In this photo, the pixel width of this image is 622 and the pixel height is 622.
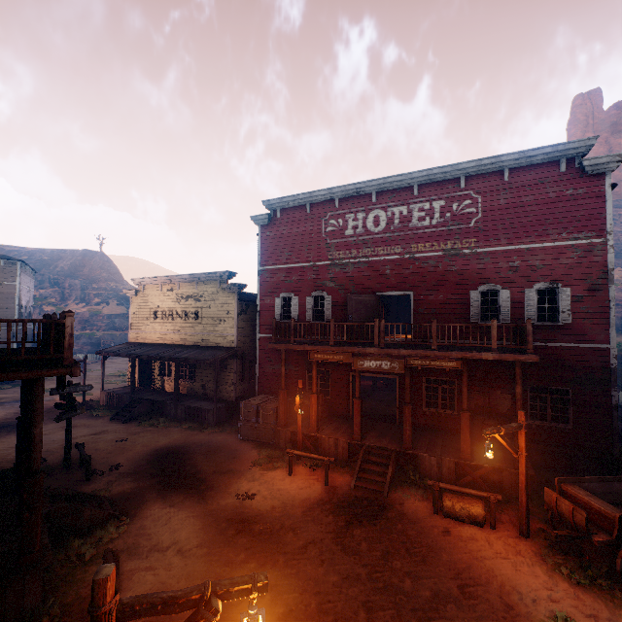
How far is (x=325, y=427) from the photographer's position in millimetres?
14297

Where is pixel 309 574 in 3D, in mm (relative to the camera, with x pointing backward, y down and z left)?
(-7164, 6078, 34)

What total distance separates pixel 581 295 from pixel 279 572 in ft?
45.5

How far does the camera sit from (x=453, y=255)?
1402cm

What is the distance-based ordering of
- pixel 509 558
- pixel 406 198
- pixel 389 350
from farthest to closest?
pixel 406 198
pixel 389 350
pixel 509 558

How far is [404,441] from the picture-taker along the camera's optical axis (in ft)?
39.2

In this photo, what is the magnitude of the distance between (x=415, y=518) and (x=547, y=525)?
370 cm

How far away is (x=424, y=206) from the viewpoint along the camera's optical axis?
14664 millimetres

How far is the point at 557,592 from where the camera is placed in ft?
22.1

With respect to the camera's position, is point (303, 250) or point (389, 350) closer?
point (389, 350)

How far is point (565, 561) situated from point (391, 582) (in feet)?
14.5

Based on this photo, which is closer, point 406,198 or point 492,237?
point 492,237

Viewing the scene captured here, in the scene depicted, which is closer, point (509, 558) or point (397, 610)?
point (397, 610)

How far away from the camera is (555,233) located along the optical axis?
1244 cm

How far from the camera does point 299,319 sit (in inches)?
680

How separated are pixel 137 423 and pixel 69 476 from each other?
6.22m

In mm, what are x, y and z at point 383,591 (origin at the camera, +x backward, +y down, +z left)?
(-6738, 6075, -1569)

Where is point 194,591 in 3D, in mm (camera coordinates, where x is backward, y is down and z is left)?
(-3131, 2823, 1169)

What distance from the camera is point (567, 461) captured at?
39.7ft

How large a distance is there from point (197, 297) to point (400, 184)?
14.0 metres

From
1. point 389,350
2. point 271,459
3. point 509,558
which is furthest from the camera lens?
point 271,459

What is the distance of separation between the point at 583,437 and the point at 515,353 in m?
5.36

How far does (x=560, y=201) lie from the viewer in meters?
12.4
